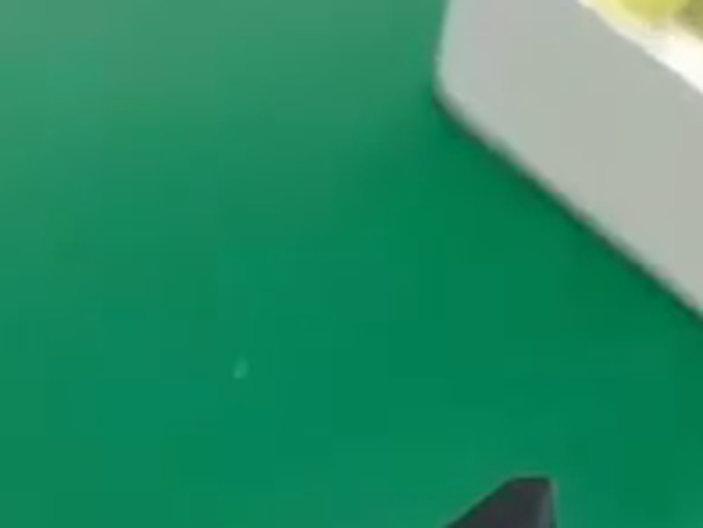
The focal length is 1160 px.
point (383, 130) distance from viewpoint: 0.28 meters
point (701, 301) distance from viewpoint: 0.25 meters
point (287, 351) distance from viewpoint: 0.22 meters
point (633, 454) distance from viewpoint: 0.22 meters
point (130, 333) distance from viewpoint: 0.22 meters
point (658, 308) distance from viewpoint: 0.25 meters
